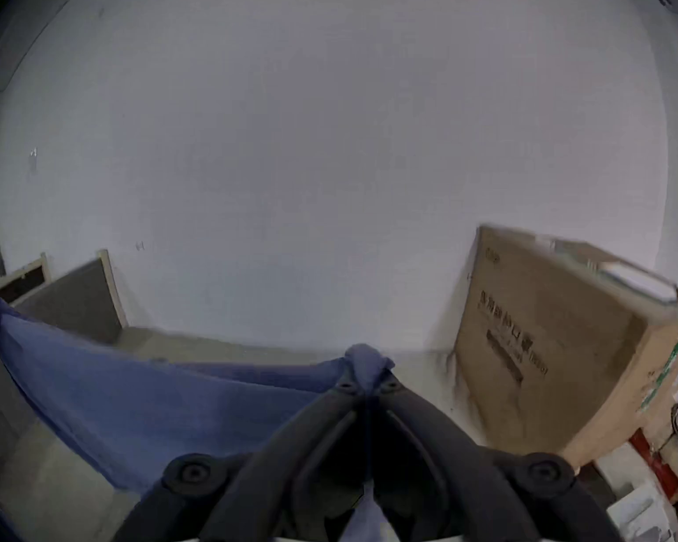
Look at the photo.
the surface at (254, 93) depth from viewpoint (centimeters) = 61.3
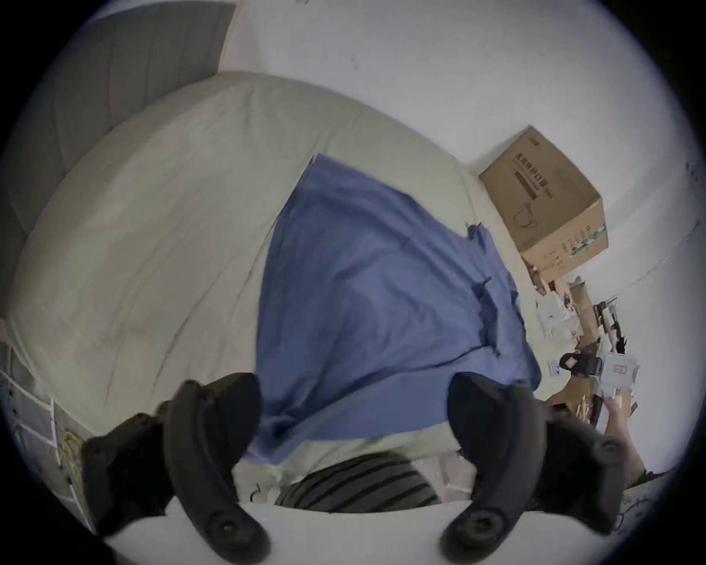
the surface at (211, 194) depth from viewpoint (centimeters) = 23.4
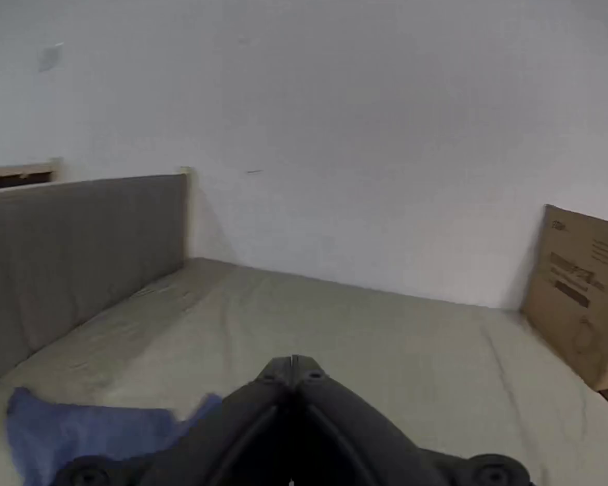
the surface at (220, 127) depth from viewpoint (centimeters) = 109.2
